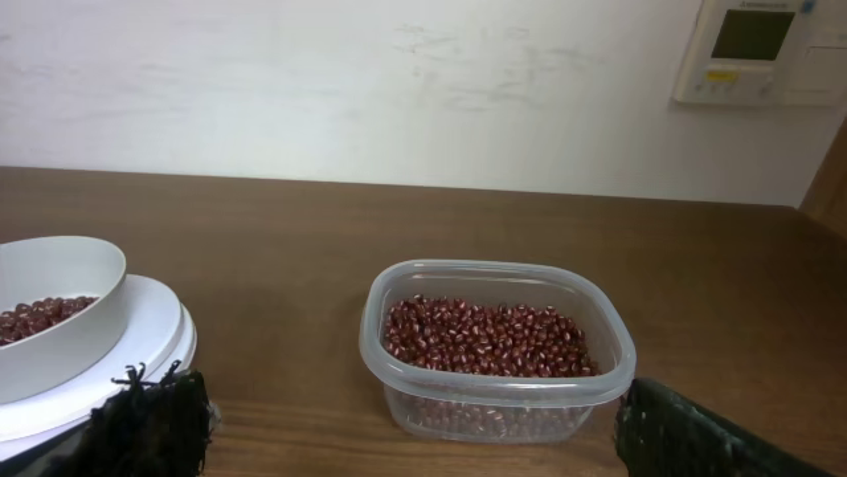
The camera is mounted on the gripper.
> Which way to the tub at column 496, row 347 from the tool tip, left or right?
A: left
B: right
B
> If the end effector travels 300 mm straight along where it's pointed, does it stop short of the tub at column 496, row 347?
A: Yes
B: No
B
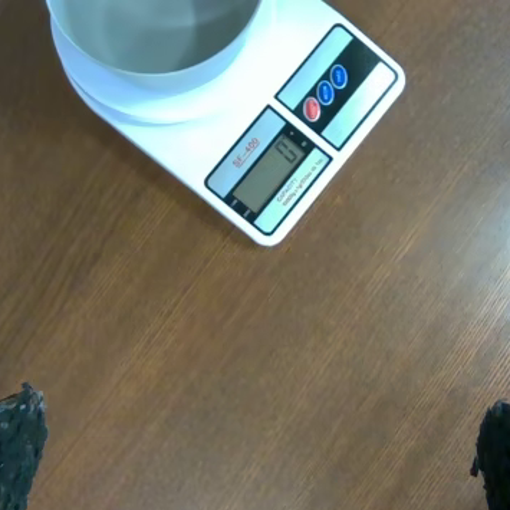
> Which way to the scale at column 290, row 137 from the tool tip, left or right?
A: right
B: left
A
> If the end effector travels 400 mm straight along where it's pointed, does it stop short of the scale at column 290, row 137?
A: Yes
B: No
B
